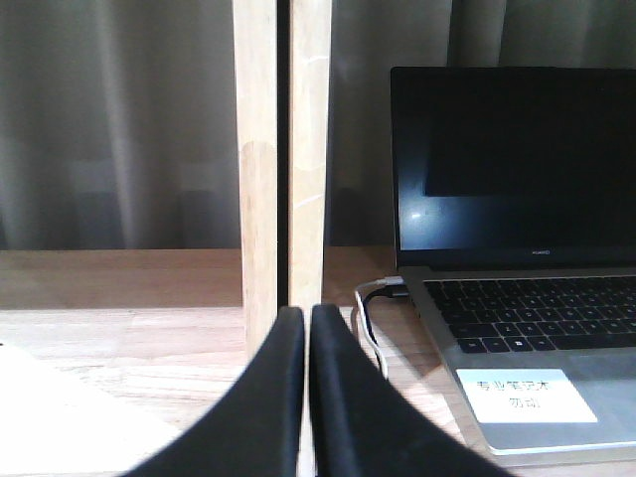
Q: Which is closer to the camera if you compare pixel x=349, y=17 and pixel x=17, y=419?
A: Pixel x=17, y=419
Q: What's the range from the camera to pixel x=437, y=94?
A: Approximately 481 mm
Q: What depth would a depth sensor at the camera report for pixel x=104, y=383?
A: Approximately 348 mm
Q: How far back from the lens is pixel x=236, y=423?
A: Approximately 76 mm
